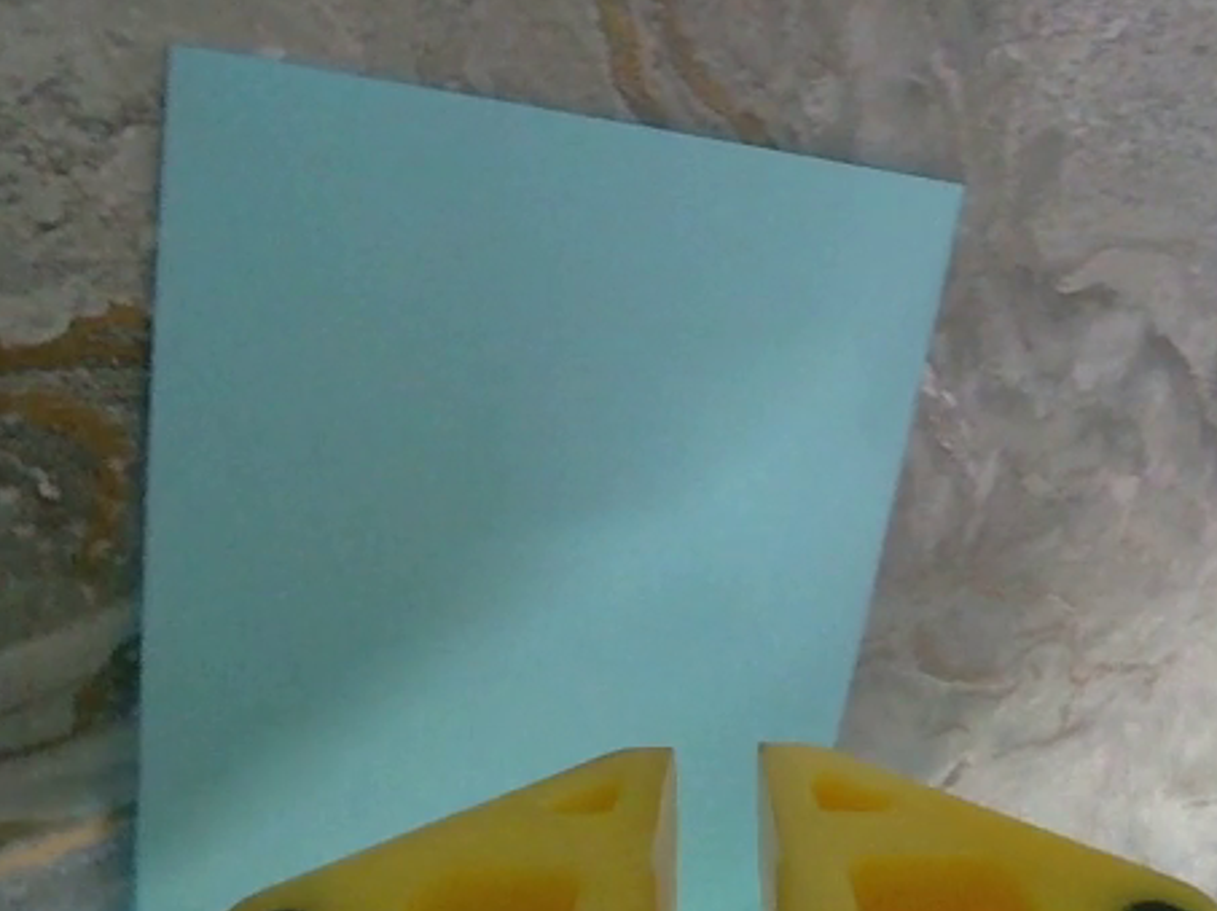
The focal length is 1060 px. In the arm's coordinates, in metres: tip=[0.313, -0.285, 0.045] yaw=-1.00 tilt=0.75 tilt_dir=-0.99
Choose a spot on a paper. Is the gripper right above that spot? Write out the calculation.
Paper: at (535, 396)
Spot straight below the gripper: (519, 645)
Gap right in the picture ~ 0.004 m
Gap up in the picture ~ 0.028 m
Picture right, in the arm's axes = (cos(yaw), sin(yaw)) = (cos(-1.00), sin(-1.00)) = (0.540, -0.841)
Picture up, in the arm's axes = (-sin(yaw), cos(yaw)) = (0.841, 0.540)
Move = gap right * picture right + gap up * picture up = 0.004 * (0.540, -0.841) + 0.028 * (0.841, 0.540) = (0.026, 0.012) m
New position = tip + move = (0.313, -0.285) + (0.026, 0.012) = (0.339, -0.273) m
Length of the move = sqrt(0.026**2 + 0.012**2) = 0.029 m
Lined up (within 0.02 m)? 0.029 >= 0.02, so no
